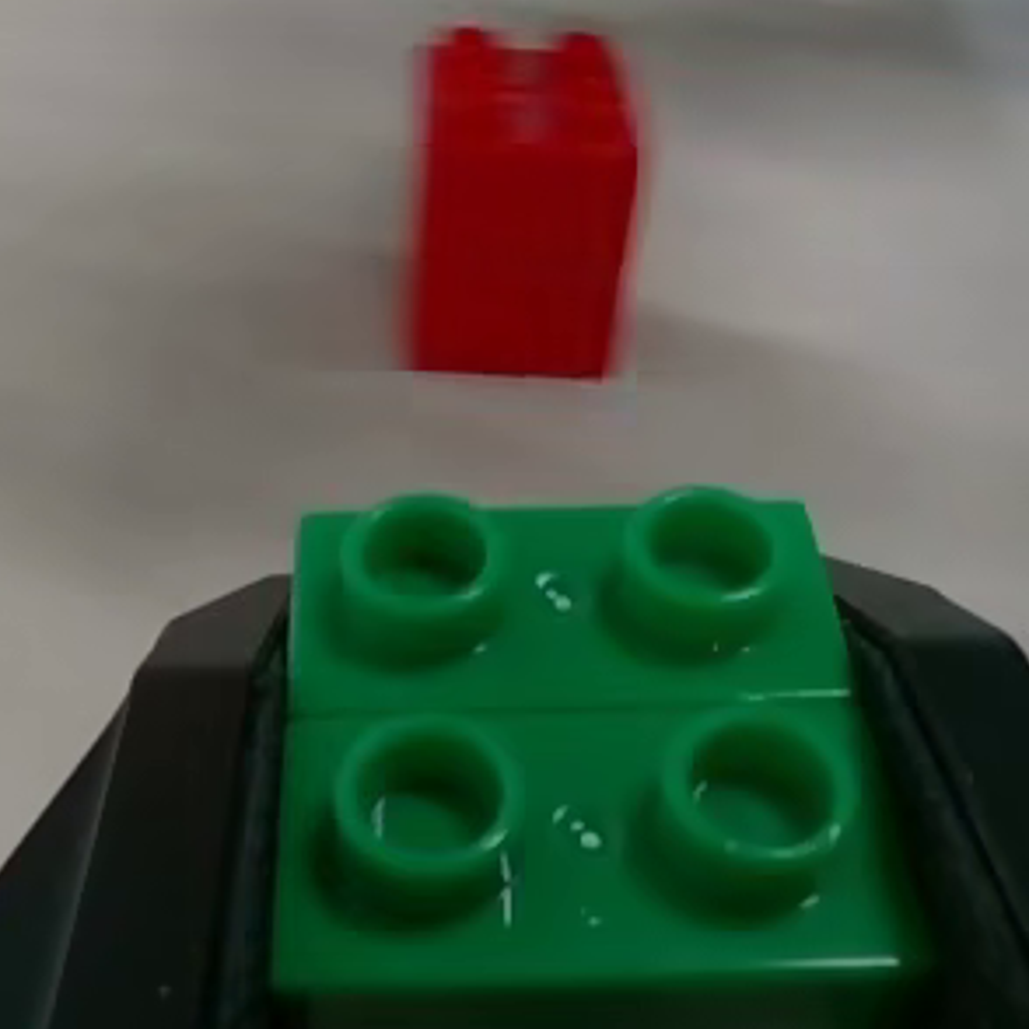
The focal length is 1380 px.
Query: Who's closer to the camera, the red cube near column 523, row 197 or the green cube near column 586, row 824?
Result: The green cube
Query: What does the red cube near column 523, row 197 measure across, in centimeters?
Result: 3.0 cm
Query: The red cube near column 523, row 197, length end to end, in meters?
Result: 0.048 m
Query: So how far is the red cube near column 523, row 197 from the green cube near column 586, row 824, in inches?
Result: 5.3 in
